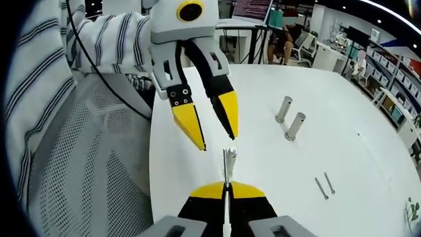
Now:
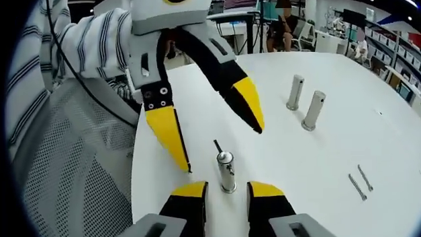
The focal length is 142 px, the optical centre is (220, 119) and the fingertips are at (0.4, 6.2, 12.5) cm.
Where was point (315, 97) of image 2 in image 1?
[298, 117]
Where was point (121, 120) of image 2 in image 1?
[137, 113]
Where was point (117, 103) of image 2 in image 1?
[134, 97]
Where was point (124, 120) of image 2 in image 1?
[140, 113]
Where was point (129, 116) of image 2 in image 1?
[143, 108]
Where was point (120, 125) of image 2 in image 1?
[136, 117]
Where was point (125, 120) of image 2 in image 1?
[141, 113]
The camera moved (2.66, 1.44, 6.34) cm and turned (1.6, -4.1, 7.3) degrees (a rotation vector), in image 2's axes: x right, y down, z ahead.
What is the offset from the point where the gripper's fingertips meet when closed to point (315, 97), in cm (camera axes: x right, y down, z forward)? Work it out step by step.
Match in image 1: (298, 117)
Lens distortion: too large to triangulate
Depth ≈ 17.0 cm
Right of the camera ≈ 13.8 cm
Down from the camera ≈ -3.2 cm
Offset = (right, down, depth) - fingertips = (13.8, -3.2, 17.0) - (0.4, 6.2, 12.5) = (13.4, -9.4, 4.5) cm
If I closed now, would that point be between the fingertips? no
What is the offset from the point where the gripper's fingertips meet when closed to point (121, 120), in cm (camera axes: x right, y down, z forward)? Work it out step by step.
Match in image 1: (137, 113)
Lens distortion: too large to triangulate
Depth ≈ 22.6 cm
Right of the camera ≈ -18.9 cm
Down from the camera ≈ 0.3 cm
Offset = (right, down, depth) - fingertips = (-18.9, 0.3, 22.6) - (0.4, 6.2, 12.5) = (-19.3, -5.9, 10.1) cm
If I closed now, would that point be between the fingertips? no
